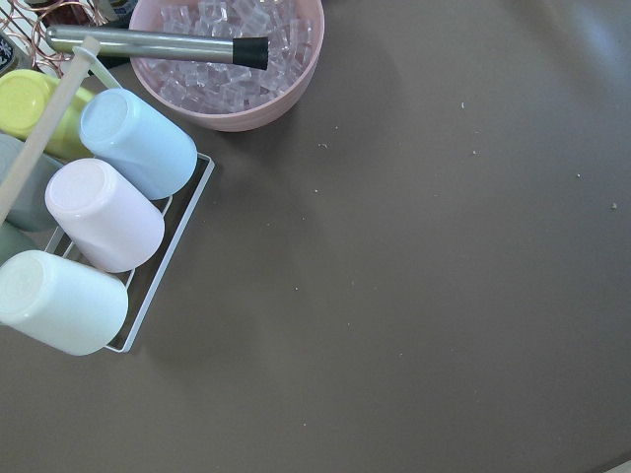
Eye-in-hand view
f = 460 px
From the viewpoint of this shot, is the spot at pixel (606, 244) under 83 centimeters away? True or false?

true

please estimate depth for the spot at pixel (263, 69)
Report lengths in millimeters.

about 469 millimeters

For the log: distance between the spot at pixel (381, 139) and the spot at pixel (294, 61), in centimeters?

about 13 centimeters

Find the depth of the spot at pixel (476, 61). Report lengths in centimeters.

about 54 centimeters

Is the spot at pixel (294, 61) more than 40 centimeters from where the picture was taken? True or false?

true

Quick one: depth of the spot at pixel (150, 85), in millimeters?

about 461 millimeters

